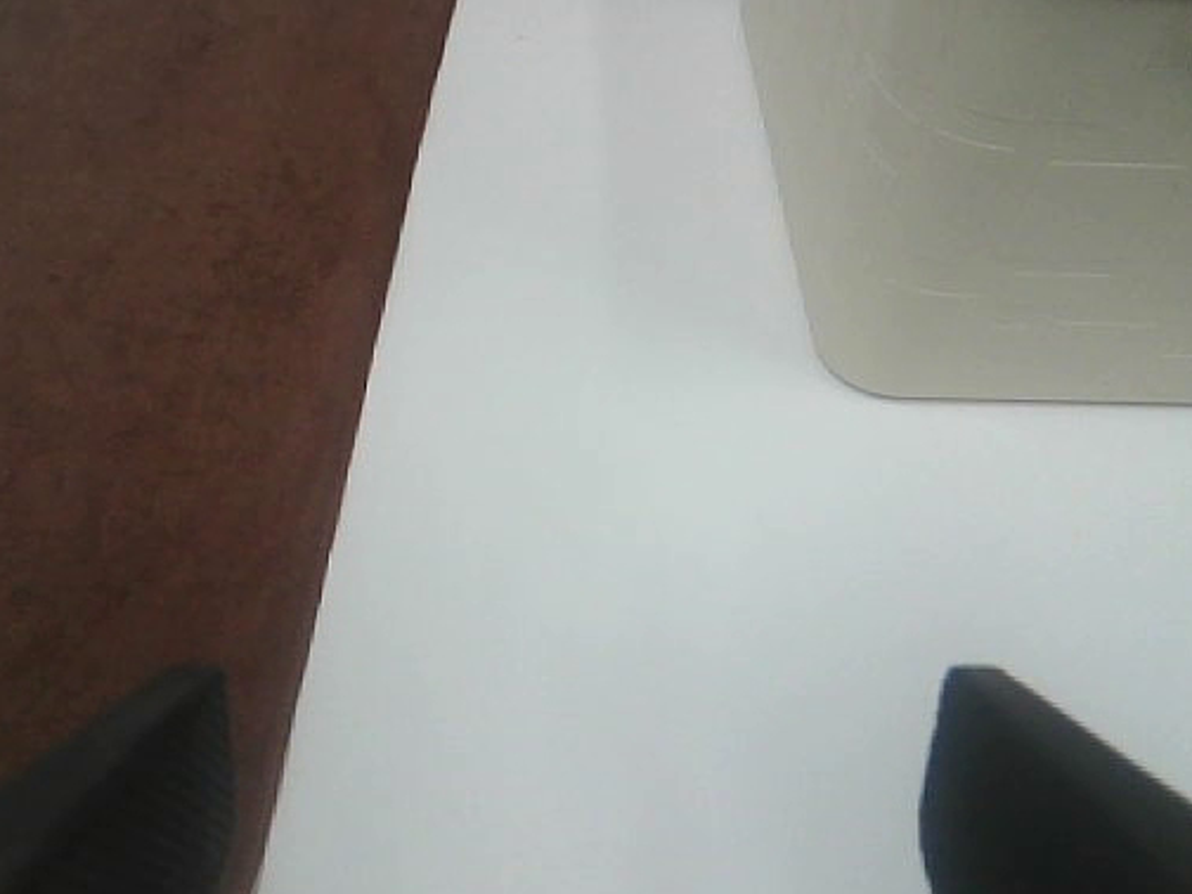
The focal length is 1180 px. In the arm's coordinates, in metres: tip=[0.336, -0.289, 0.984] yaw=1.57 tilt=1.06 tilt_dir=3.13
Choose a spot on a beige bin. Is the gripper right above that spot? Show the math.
Beige bin: pixel (1044, 209)
Where the gripper would land: below the image
Offset right in the image ≈ 0.166 m
Offset up in the image ≈ 0.265 m
Image right, in the arm's axes = (cos(yaw), sin(yaw)) = (cos(1.57), sin(1.57)) = (0.001, 1.000)
Image up, in the arm's axes = (-sin(yaw), cos(yaw)) = (-1.000, 0.001)
Move = offset right × image right + offset up × image up = 0.166 × (0.001, 1.000) + 0.265 × (-1.000, 0.001) = (-0.265, 0.166) m
New position = tip + move = (0.336, -0.289) + (-0.265, 0.166) = (0.071, -0.123) m
Length of the move = √((-0.265)² + 0.166²) = 0.313 m
Lined up (within 0.02 m)? 0.313 ≥ 0.02, so no
